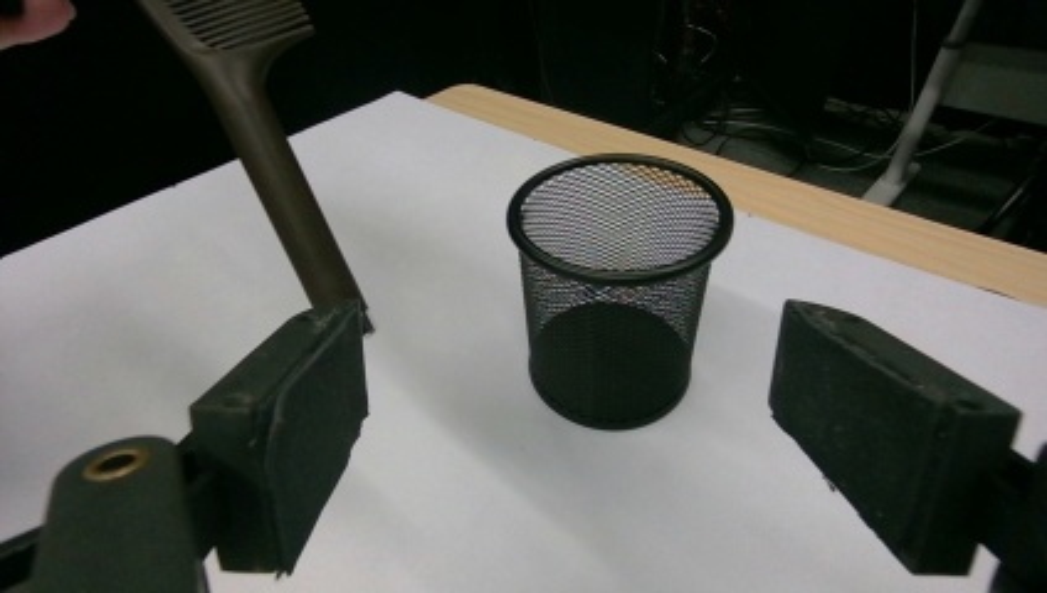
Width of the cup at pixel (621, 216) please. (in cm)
Around 7.1 cm.
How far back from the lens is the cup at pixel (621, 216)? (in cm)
Around 26.4 cm.
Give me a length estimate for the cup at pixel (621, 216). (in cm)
Around 12.7 cm.
